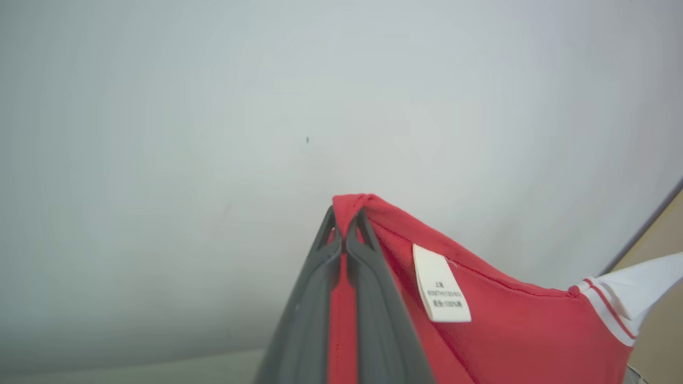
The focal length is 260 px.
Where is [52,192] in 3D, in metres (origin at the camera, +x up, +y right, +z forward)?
(-0.008, -0.297, 0.252)

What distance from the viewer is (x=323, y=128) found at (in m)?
0.312

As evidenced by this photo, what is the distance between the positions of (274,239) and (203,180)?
0.124 meters

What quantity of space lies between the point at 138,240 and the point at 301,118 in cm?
24.3

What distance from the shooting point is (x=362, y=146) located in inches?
13.37

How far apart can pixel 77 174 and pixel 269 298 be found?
292 millimetres

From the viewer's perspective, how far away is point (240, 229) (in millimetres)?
338

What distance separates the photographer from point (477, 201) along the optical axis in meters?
0.458

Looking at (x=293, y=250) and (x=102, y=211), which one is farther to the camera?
(x=293, y=250)

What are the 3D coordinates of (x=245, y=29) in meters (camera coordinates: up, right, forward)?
(0.150, -0.092, 0.246)

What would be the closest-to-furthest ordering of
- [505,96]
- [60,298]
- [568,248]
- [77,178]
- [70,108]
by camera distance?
[70,108] → [77,178] → [60,298] → [505,96] → [568,248]

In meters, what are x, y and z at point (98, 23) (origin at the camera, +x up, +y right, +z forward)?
(0.139, -0.207, 0.209)

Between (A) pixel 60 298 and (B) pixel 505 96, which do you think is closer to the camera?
(A) pixel 60 298

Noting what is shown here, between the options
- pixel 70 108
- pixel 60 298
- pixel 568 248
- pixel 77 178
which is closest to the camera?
pixel 70 108

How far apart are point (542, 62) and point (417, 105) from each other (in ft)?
0.824

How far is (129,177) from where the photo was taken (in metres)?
0.270

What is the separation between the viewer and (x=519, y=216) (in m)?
0.521

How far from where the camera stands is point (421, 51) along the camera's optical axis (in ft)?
1.030

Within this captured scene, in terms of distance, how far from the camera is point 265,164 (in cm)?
31.0

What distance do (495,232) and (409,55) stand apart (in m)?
0.402

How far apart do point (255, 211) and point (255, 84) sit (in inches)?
6.11

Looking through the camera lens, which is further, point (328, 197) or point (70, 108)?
point (328, 197)

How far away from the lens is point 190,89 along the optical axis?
25.3cm
